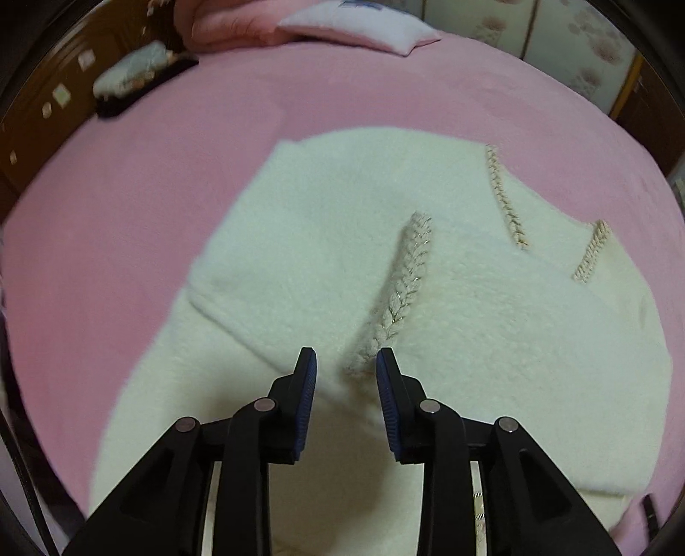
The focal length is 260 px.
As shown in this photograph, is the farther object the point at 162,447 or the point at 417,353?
the point at 417,353

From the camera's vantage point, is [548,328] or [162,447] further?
[548,328]

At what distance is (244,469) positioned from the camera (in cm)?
4.7

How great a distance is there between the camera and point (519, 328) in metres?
0.137

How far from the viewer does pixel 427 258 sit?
151 millimetres

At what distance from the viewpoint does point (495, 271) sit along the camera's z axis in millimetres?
149

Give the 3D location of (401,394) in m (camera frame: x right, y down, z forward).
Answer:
(0.019, 0.035, 0.085)

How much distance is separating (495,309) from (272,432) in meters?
0.138

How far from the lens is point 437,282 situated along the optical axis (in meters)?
0.146

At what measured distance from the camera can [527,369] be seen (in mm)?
130

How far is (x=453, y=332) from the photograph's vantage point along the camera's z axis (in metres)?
0.137

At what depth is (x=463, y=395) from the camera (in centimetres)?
12.7

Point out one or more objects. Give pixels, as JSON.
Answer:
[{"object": "fluffy white cardigan", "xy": [299, 239]}, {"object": "pink bed", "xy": [128, 180]}, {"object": "white pillow", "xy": [364, 25]}]

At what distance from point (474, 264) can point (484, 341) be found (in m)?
0.048

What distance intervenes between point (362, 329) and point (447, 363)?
5.0 centimetres

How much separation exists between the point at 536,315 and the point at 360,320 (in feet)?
0.380

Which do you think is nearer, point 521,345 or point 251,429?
point 251,429

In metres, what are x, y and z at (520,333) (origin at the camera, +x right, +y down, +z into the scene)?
(0.108, 0.026, 0.136)
